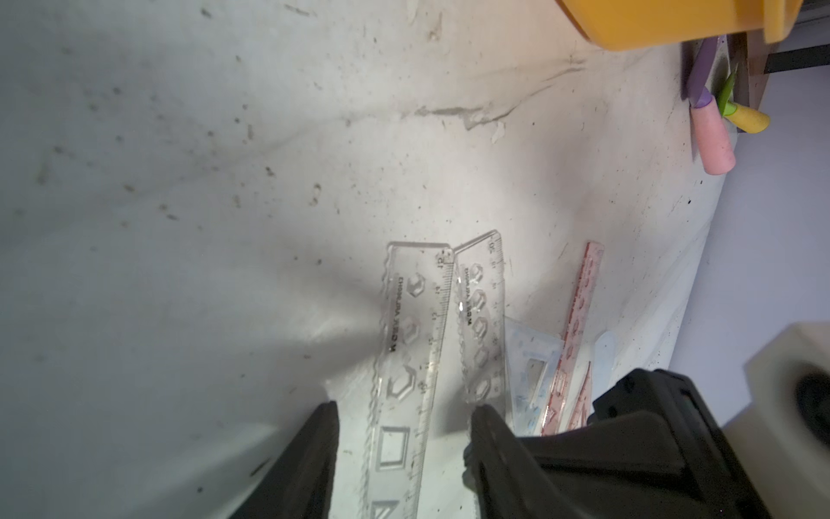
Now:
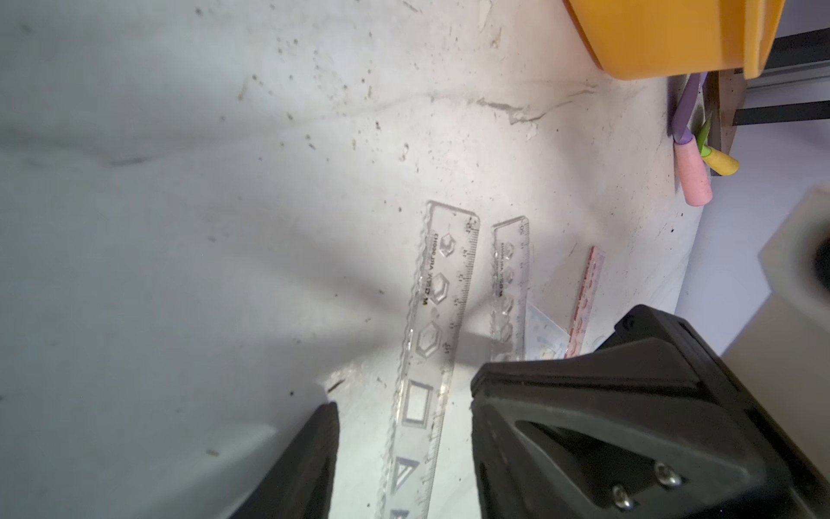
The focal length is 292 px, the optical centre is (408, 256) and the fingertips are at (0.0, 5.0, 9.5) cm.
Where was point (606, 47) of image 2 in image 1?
[590, 18]
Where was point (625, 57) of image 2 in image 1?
[615, 28]
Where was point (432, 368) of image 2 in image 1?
[408, 411]
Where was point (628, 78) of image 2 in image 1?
[623, 48]
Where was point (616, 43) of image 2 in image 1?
[599, 11]
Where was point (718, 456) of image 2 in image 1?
out of view
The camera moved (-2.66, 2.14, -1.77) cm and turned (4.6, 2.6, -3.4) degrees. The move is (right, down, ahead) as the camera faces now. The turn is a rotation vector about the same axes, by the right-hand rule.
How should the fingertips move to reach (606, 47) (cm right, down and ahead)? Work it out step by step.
In image 1: (590, 18)
Lens distortion: small
With the camera's turn undone = (590, 18) rotated by (-4.6, -2.6, 3.4) degrees = (574, 70)
Parallax in x = 574 − 606 = -32 px
Pixels from centre = 574 − 408 = 166 px
Depth = (focal length × move right − pixels from centre × move ahead) ÷ parallax = (292 × (-2.66) − 166 × (-1.77)) ÷ (-32) = (-776.72 − (-293.82)) ÷ (-32) = -482.9 ÷ (-32) = 15.1 cm
Right of the camera ≈ 10.3 cm
Down from the camera ≈ -10.1 cm
Offset = (right, down, depth) − fingertips = (10.3, -10.1, 15.1) − (0.0, 5.0, 9.5) = (10.3, -15.1, 5.6) cm
If I closed now, would that point be between the fingertips? no
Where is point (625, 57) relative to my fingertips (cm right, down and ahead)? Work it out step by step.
In image 1: (615, 28)
Lens distortion: small
With the camera's turn undone = (615, 28) rotated by (-4.6, -2.6, 3.4) degrees = (597, 81)
Parallax in x = 597 − 625 = -28 px
Pixels from centre = 597 − 408 = 189 px
Depth = (focal length × move right − pixels from centre × move ahead) ÷ parallax = (292 × (-2.66) − 189 × (-1.77)) ÷ (-28) = (-776.72 − (-334.53)) ÷ (-28) = -442.19 ÷ (-28) = 15.8 cm
Right of the camera ≈ 11.9 cm
Down from the camera ≈ -10.1 cm
Offset = (right, down, depth) − fingertips = (11.9, -10.1, 15.8) − (0.0, 5.0, 9.5) = (11.9, -15.1, 6.3) cm
If I closed now, would that point be between the fingertips? no
